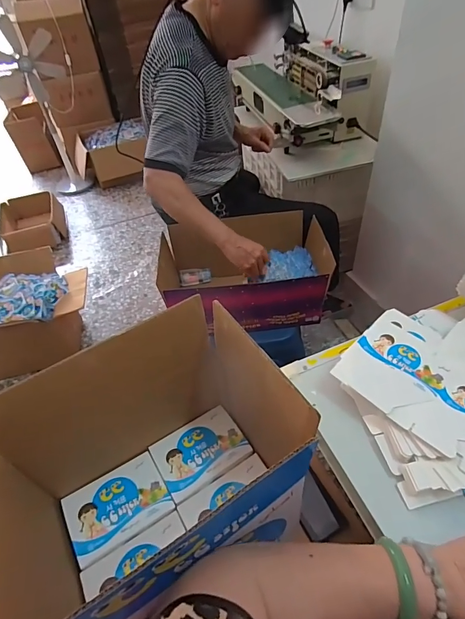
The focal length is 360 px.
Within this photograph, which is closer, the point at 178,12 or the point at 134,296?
the point at 178,12

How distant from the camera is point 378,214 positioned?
1318 mm

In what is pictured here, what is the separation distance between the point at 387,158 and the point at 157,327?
1.071m

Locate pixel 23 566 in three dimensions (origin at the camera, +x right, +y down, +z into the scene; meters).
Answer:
(-0.221, 0.272, 0.383)

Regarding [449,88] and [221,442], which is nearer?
[221,442]

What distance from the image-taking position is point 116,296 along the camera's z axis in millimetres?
1826

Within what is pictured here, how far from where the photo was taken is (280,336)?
1.047 metres

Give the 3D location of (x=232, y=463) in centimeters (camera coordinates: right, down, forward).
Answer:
(0.0, 24.6, 57.9)

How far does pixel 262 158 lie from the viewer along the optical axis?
1.515 m

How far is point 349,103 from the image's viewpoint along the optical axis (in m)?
1.320

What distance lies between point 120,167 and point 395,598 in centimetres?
271.8

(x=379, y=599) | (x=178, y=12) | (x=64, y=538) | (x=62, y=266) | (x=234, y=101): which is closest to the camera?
(x=379, y=599)

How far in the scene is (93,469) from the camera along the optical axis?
0.559 meters

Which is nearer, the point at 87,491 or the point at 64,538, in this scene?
the point at 64,538

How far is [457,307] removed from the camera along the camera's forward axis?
722mm

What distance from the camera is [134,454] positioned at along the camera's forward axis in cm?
59.4

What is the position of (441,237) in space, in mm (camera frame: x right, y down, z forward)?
(632, -217, 1096)

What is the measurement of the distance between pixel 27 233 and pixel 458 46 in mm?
2115

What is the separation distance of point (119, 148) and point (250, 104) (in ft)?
4.132

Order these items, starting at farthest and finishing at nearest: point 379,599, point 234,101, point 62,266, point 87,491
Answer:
1. point 62,266
2. point 234,101
3. point 87,491
4. point 379,599

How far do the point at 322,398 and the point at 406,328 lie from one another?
197mm

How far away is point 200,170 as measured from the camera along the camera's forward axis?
107.4 centimetres

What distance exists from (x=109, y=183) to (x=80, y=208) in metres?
0.309
